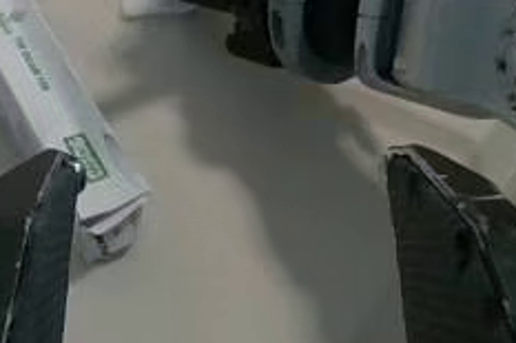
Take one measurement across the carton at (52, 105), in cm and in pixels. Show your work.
Physical size ~ 3.6 cm
Edges: (9, 130), (82, 88)
Apparent size = sqrt((82 - 9)**2 + (130 - 88)**2) = 84 px
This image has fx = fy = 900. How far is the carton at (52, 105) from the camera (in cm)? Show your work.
Depth = focal length * physical size / apparent size = 900 * 3.6 / 84 = 38.6 cm
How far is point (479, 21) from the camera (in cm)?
30.5
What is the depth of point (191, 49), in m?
0.43
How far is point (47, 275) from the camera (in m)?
0.09
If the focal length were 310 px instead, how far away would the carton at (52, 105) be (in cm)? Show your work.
Depth = focal length * physical size / apparent size = 310 * 3.6 / 84 = 13.3 cm
